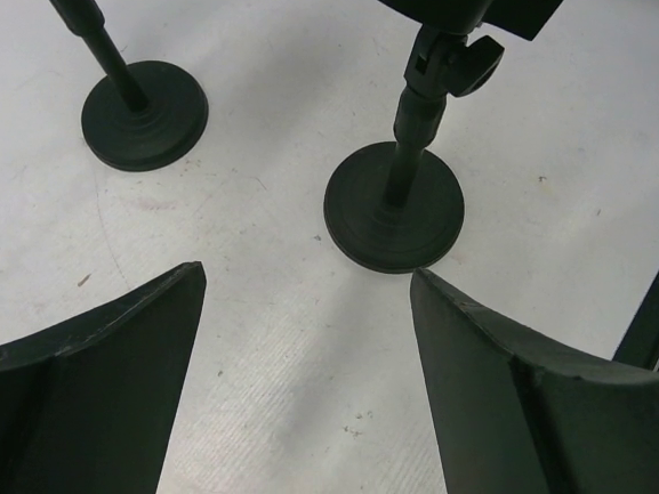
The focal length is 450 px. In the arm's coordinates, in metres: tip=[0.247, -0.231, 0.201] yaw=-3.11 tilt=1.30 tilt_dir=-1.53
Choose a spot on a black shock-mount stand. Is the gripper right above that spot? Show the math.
Black shock-mount stand: at (394, 200)
Going straight down, the gripper lands at: (322, 355)
Error right in the picture ~ 0.054 m
Error up in the picture ~ 0.111 m
Picture right, in the arm's axes = (cos(yaw), sin(yaw)) = (cos(-3.11), sin(-3.11)) = (-1.000, -0.032)
Picture up, in the arm's axes = (-sin(yaw), cos(yaw)) = (0.032, -1.000)
Move = error right * picture right + error up * picture up = 0.054 * (-1.000, -0.032) + 0.111 * (0.032, -1.000) = (-0.050, -0.113) m
Target = tip + move = (0.247, -0.231) + (-0.050, -0.113) = (0.197, -0.344) m
Distance to move = sqrt((-0.050)**2 + (-0.113)**2) = 0.124 m
Lined up (within 0.02 m)? 0.124 >= 0.02, so no
